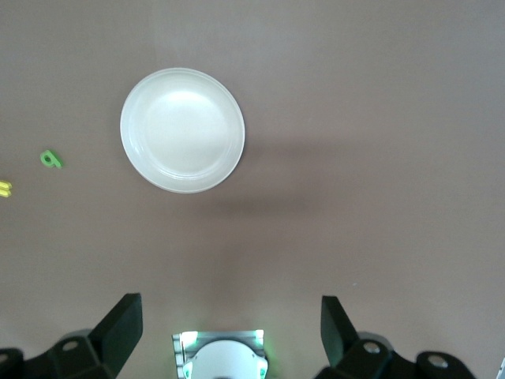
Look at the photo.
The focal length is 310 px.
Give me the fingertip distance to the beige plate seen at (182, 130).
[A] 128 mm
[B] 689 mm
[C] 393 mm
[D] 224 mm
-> [C] 393 mm
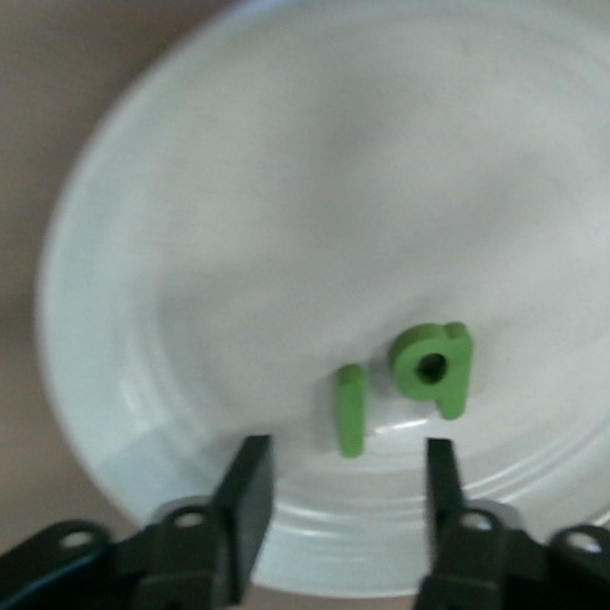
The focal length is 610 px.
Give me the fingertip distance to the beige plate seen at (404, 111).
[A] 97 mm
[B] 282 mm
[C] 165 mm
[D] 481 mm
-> [A] 97 mm
